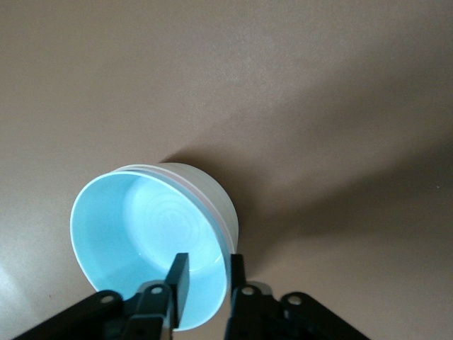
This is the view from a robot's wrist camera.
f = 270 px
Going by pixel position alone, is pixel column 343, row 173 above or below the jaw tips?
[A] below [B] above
B
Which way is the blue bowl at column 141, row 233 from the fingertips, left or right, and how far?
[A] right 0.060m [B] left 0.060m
B
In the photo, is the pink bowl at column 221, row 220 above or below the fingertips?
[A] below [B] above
B
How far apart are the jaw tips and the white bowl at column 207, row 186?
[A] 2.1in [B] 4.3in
A
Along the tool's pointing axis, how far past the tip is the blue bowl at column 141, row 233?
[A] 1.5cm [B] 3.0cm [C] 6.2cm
C
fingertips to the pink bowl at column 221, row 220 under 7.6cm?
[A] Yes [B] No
A
